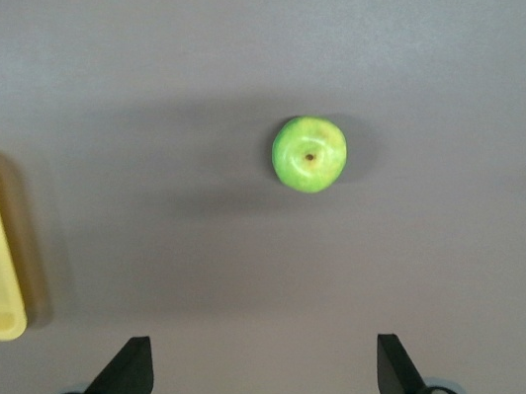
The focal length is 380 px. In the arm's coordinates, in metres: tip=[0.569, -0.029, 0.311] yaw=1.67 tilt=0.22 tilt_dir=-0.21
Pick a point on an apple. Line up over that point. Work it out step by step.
Apple: pixel (309, 152)
Where the gripper would land: (293, 183)
Offset right in the picture ≈ 0.016 m
Offset up in the picture ≈ 0.034 m
Picture right, in the arm's axes = (cos(yaw), sin(yaw)) = (cos(1.67), sin(1.67)) = (-0.099, 0.995)
Picture up, in the arm's axes = (-sin(yaw), cos(yaw)) = (-0.995, -0.099)
Move = offset right · picture right + offset up · picture up = 0.016 · (-0.099, 0.995) + 0.034 · (-0.995, -0.099) = (-0.035, 0.013) m
Target = tip + move = (0.569, -0.029) + (-0.035, 0.013) = (0.534, -0.016) m
Length of the move = √((-0.035)² + 0.013²) = 0.037 m
Lined up already (within 0.02 m)? 0.037 ≥ 0.02, so no
